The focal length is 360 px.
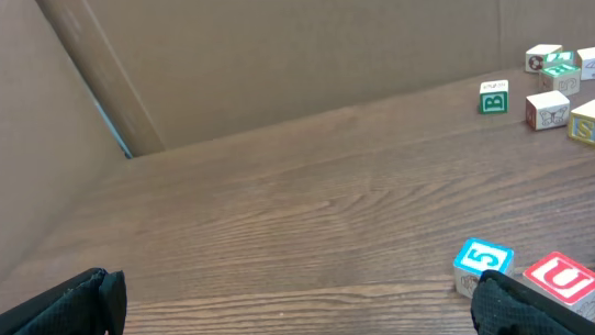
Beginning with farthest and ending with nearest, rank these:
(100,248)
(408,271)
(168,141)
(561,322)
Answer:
(168,141), (100,248), (408,271), (561,322)

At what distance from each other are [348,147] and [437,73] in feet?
0.70

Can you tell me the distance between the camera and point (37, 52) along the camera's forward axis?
632mm

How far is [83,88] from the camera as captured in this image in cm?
72.9

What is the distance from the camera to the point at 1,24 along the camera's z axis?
0.57 meters

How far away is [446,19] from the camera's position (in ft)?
1.74

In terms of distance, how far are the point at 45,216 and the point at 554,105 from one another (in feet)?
2.45

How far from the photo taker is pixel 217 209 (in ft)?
1.54

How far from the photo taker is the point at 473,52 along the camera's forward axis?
55.0cm

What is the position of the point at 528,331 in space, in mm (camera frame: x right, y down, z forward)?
(47, 33, 74)

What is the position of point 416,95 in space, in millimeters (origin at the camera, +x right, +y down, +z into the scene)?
(189, -115, 573)

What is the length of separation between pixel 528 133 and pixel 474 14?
8.72 inches

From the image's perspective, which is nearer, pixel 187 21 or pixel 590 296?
pixel 590 296

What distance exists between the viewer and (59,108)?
658 mm

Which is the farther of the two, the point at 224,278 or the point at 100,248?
the point at 100,248

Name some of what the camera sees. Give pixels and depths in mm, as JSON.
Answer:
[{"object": "cardboard wall", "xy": [260, 41], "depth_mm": 604}]

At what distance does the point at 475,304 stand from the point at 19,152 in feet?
2.28

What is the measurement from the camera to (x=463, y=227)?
31.7cm
